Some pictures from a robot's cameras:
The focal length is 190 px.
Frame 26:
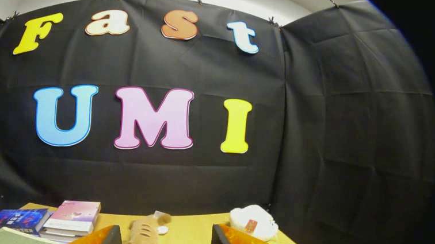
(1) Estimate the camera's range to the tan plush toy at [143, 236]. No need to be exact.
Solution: The distance between the camera and the tan plush toy at [143, 236] comes out to 0.42 m.
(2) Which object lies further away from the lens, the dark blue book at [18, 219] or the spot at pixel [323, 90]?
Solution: Comparing how far the dark blue book at [18, 219] and the spot at pixel [323, 90] are from the camera, the farther is the spot at pixel [323, 90].
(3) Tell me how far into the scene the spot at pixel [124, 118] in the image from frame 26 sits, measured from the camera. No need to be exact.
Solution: From where the picture was taken, the spot at pixel [124, 118] in the image from frame 26 is about 0.74 m away.
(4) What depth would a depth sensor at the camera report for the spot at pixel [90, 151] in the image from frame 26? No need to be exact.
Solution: The spot at pixel [90, 151] in the image from frame 26 has a depth from the camera of 0.67 m.
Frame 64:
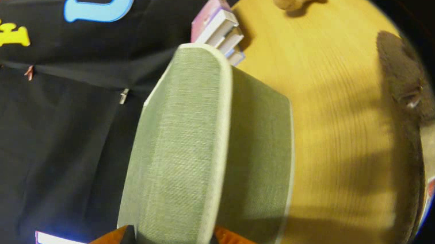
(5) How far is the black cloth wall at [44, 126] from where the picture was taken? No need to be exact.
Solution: From the look of it, the black cloth wall at [44, 126] is 0.75 m from the camera.
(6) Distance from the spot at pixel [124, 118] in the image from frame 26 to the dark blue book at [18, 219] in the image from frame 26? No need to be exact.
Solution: As the crow flies, the dark blue book at [18, 219] in the image from frame 26 to the spot at pixel [124, 118] in the image from frame 26 is 0.68 m.
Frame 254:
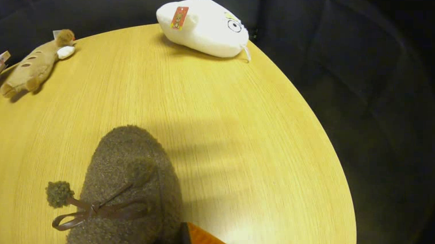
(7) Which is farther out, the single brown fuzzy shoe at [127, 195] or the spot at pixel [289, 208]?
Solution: In terms of distance to the camera, between the single brown fuzzy shoe at [127, 195] and the spot at pixel [289, 208] the larger belongs to the spot at pixel [289, 208].
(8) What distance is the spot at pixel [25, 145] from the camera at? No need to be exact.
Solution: Relative to the camera, the spot at pixel [25, 145] sits at a depth of 0.18 m.
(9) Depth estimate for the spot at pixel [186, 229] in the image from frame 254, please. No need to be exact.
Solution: Looking through the camera, the spot at pixel [186, 229] in the image from frame 254 is about 0.11 m away.
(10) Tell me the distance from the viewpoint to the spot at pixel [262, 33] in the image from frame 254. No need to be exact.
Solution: Along the camera's viewing axis, the spot at pixel [262, 33] in the image from frame 254 is 0.72 m out.
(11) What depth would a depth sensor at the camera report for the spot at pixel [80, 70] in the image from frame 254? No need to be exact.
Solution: In camera coordinates, the spot at pixel [80, 70] in the image from frame 254 has a depth of 0.31 m.
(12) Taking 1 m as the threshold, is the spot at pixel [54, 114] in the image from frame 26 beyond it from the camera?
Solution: No
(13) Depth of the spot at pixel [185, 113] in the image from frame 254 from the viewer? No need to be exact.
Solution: The spot at pixel [185, 113] in the image from frame 254 appears at a camera distance of 0.24 m.
